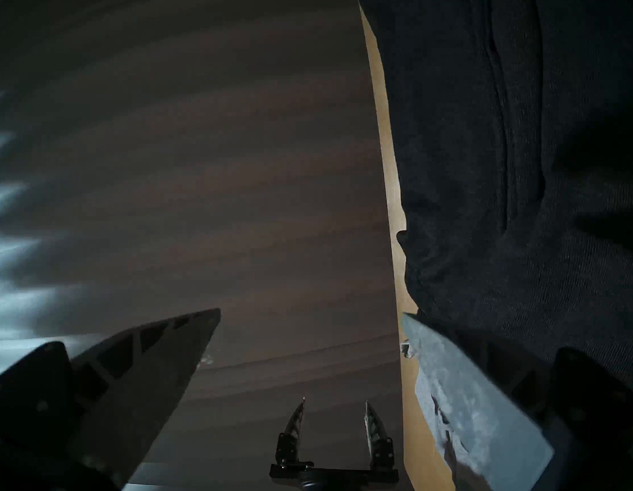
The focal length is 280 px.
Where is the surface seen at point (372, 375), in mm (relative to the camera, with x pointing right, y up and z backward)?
(248, -576, -1204)

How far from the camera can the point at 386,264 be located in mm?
1076

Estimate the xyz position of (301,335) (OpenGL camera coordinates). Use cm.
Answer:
(-6.0, -36.2, -110.8)

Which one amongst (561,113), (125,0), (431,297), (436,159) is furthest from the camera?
(125,0)

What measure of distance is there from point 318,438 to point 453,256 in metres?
1.348

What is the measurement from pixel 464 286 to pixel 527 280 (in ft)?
0.346

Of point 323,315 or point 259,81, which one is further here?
point 323,315

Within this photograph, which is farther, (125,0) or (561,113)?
(125,0)

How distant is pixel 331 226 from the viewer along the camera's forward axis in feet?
3.293

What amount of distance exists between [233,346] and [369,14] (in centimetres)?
111.9

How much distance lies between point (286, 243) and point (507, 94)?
0.882 metres

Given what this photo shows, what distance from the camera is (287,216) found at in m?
0.971

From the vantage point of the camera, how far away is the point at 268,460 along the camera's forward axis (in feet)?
4.149

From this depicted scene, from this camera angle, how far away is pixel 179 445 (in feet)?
3.895

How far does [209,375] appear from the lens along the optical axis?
1.105 meters

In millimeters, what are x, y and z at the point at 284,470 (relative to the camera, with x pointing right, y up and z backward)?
(-37, -263, -293)

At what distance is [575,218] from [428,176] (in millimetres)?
177

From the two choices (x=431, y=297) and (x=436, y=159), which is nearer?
(x=436, y=159)

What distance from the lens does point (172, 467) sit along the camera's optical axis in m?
1.222

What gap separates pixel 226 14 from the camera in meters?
0.759

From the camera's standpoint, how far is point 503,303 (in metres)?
0.191

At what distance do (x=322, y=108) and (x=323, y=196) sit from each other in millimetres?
294

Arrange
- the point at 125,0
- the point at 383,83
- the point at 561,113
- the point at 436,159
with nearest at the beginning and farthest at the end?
the point at 561,113, the point at 436,159, the point at 383,83, the point at 125,0
